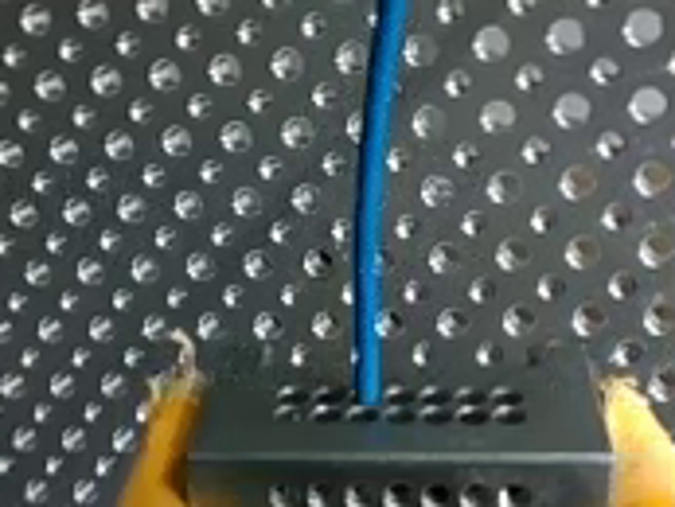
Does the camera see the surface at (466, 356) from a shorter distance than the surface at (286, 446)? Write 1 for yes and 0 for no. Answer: 0
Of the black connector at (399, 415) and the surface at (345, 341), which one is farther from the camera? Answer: surface at (345, 341)
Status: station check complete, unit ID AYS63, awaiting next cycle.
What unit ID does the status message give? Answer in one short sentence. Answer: The unit ID is AYS63.
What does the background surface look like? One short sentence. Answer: It's a dark grey surface covered in rows of shiny round dots.
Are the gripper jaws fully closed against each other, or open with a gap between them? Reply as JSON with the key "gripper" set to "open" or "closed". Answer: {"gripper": "open"}
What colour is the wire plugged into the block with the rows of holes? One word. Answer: Blue
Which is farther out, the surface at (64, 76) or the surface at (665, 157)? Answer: surface at (64, 76)
